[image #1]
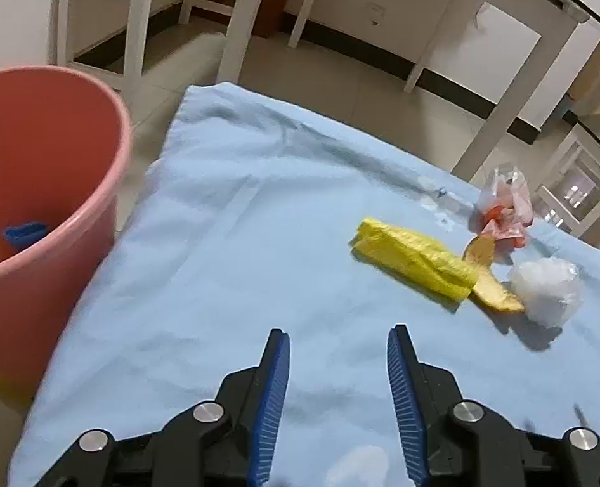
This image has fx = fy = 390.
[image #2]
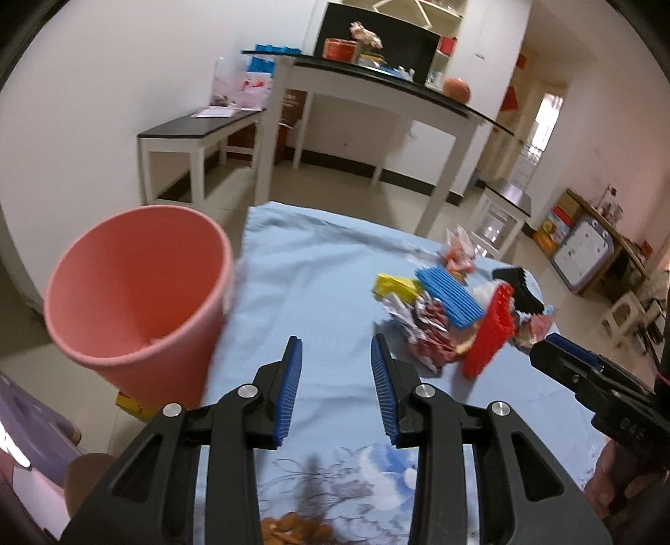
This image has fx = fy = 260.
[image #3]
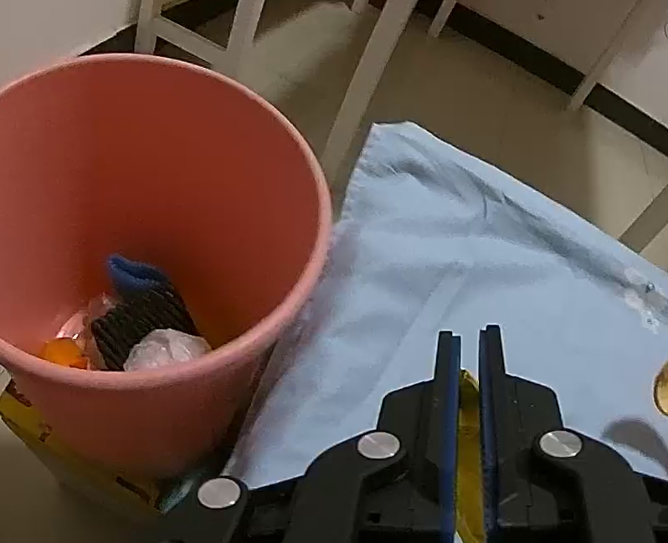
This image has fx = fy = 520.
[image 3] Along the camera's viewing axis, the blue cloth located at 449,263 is 0.311 m out.
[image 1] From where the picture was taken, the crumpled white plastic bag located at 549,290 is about 0.246 m away.
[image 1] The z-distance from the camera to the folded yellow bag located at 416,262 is 0.260 m.
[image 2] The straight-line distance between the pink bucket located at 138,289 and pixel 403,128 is 1.919 m.
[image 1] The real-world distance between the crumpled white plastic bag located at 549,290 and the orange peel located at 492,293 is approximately 0.046 m.
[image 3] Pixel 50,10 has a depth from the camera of 0.739 m.
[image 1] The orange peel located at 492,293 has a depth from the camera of 0.275 m.
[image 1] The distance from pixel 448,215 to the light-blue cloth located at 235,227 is 0.192 m.
